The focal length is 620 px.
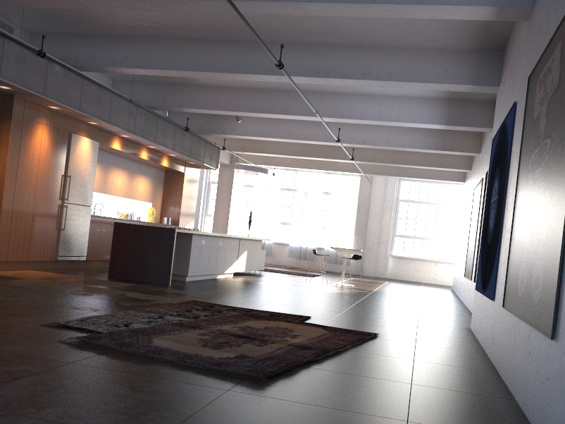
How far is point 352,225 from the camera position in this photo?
23503 millimetres

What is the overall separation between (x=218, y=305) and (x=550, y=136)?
501 cm

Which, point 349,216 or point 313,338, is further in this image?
point 349,216

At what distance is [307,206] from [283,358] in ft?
62.7

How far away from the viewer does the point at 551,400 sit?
340 cm

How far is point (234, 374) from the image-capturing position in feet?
13.9

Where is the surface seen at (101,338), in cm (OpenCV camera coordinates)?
(-143, 100, 488)

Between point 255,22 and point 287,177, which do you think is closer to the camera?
point 255,22

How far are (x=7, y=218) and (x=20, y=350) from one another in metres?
5.96

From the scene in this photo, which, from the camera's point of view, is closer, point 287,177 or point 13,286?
point 13,286

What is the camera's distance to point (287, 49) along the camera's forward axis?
381 inches

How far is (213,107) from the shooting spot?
42.5ft

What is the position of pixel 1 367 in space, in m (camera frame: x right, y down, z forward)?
(-1.72, 0.95, 3.77)

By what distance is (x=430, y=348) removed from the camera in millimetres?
6574

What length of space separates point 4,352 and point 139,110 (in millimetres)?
8961

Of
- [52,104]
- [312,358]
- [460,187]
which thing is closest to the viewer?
[312,358]

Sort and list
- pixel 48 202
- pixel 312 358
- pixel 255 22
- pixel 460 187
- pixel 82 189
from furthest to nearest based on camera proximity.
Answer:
pixel 460 187, pixel 82 189, pixel 48 202, pixel 255 22, pixel 312 358

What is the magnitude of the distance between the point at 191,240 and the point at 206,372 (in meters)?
7.44

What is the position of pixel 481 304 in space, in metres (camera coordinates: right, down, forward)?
(2.51, 1.17, 7.85)

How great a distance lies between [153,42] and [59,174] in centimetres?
286

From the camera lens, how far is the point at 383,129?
15064 millimetres

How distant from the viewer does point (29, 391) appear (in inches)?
131

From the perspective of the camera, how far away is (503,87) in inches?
329
